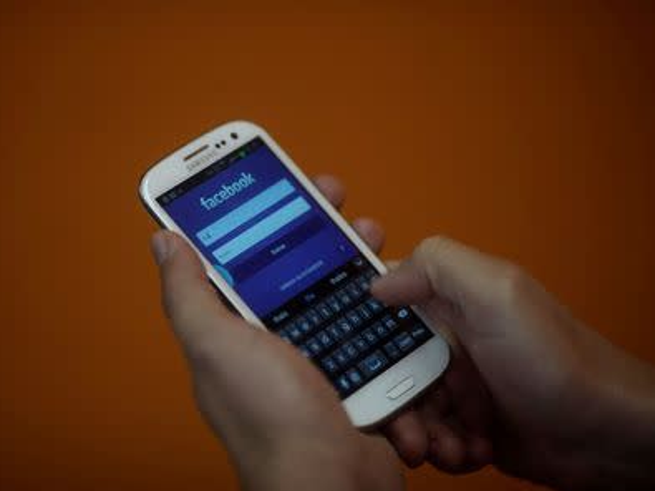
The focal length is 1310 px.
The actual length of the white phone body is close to 12.9 cm.
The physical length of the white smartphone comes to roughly 13.3 cm.
